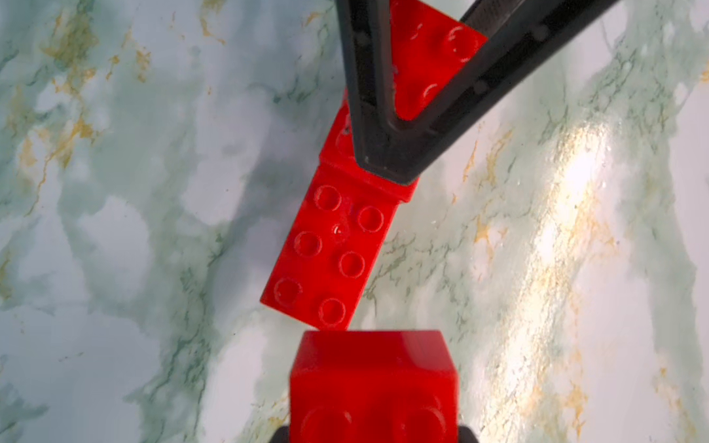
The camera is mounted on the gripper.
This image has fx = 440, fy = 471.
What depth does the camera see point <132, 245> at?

About 18.4 cm

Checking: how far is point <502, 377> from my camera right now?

About 20.0 cm

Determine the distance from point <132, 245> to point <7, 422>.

About 8.0 cm

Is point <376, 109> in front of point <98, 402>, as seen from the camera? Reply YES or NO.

YES

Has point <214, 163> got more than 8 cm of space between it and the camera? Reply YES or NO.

YES

